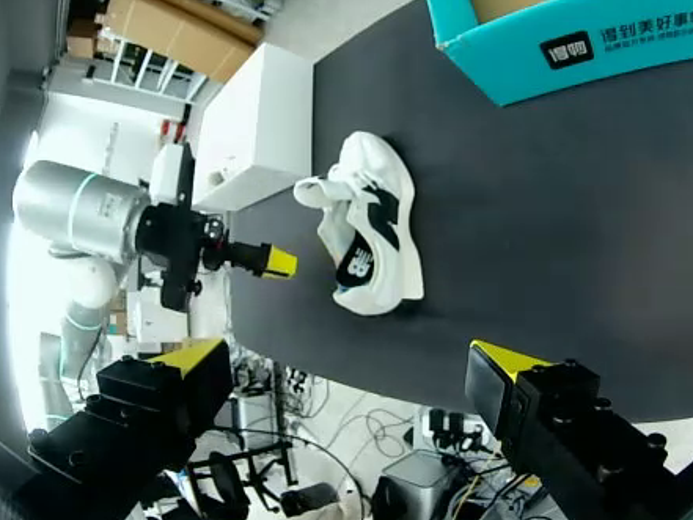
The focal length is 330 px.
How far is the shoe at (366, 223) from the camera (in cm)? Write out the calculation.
Real span ≈ 13.6 cm
Edges: (323, 240), (411, 207)
Apparent span = √((411 - 323)² + (240 - 207)²) = 94 px
Depth = focal length × real span / apparent span = 330 × 13.6 / 94 = 47.7 cm
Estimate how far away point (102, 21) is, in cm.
272.3
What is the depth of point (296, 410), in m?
1.85
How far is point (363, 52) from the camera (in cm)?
61.6
